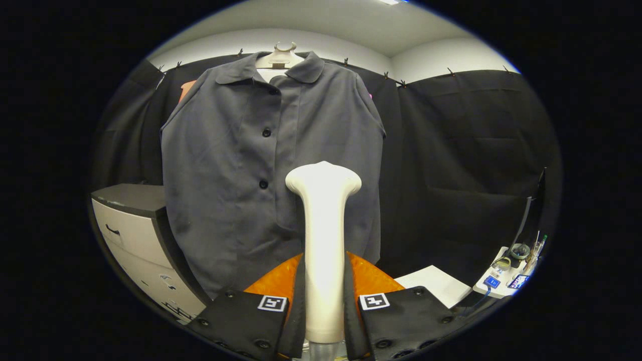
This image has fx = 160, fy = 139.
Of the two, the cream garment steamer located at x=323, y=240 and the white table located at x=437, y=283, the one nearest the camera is the cream garment steamer.
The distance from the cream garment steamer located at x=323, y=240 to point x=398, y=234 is 129cm.
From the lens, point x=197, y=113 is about 21cm away.
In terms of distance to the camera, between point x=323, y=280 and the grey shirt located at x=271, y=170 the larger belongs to the grey shirt located at x=271, y=170.
